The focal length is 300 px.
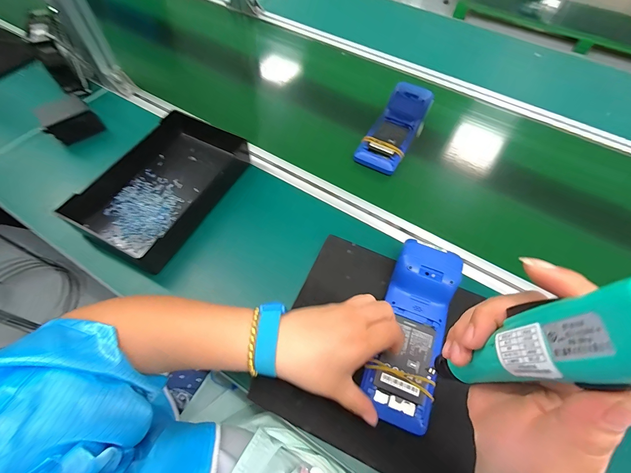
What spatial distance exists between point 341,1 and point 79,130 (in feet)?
3.92

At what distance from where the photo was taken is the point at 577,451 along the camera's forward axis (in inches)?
5.05

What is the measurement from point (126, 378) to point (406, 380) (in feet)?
0.96

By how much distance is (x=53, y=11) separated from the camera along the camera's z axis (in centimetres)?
58.8

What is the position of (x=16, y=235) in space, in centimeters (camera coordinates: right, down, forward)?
(-102.9, -0.3, 103.8)

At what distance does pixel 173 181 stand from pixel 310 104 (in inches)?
41.91

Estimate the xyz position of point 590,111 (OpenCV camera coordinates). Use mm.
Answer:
(1256, -572, 1377)

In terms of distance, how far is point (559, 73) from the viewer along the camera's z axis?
1.43 meters

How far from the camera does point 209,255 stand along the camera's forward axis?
496 millimetres

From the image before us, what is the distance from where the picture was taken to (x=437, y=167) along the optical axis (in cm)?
192.7

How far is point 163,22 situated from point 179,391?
1341 mm

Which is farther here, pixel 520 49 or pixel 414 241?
pixel 520 49

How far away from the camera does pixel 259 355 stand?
0.924 feet

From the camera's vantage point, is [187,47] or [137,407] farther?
[187,47]

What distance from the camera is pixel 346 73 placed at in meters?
1.43

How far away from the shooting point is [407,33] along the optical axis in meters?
1.47

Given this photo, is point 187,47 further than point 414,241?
Yes

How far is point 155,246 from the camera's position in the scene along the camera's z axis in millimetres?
405

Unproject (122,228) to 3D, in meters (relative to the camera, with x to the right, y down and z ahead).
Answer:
(-0.298, -0.012, 0.466)

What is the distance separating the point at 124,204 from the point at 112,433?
34.8 centimetres

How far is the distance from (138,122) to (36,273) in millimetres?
931

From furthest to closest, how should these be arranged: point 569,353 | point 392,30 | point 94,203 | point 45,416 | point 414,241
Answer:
point 392,30 → point 94,203 → point 414,241 → point 45,416 → point 569,353

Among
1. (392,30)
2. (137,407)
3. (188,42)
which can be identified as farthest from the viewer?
(392,30)
